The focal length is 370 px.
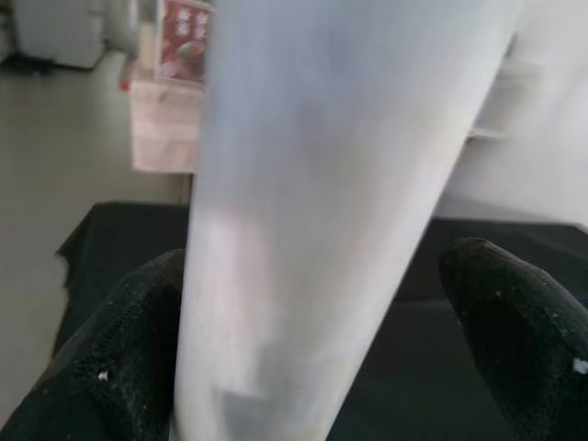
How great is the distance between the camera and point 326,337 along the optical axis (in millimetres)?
64

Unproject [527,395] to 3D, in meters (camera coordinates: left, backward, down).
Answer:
(-0.041, -0.065, 0.032)

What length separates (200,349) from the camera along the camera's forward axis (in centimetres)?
6.5

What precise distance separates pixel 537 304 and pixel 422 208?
0.091 ft

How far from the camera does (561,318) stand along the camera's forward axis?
62 mm

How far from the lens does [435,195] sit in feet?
0.207

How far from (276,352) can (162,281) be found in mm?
28

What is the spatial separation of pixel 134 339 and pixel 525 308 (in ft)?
0.228

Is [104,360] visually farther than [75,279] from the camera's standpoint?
No

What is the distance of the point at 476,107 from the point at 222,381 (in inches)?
2.53

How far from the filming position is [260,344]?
6.2 cm

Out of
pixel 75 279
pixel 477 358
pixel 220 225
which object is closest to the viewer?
pixel 220 225

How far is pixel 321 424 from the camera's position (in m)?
0.076

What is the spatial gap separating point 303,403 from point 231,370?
16 millimetres

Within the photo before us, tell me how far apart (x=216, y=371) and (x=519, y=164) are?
2.917 ft

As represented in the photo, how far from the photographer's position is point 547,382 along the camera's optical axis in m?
0.061

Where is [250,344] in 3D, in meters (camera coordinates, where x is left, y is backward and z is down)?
(0.008, -0.062, 0.022)

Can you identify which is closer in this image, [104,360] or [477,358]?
[104,360]

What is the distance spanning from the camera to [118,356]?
0.061m

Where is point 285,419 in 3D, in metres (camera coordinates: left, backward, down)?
(0.002, -0.071, 0.039)

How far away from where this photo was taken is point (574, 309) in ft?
0.211

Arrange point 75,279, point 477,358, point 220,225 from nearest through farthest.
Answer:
point 220,225 → point 477,358 → point 75,279
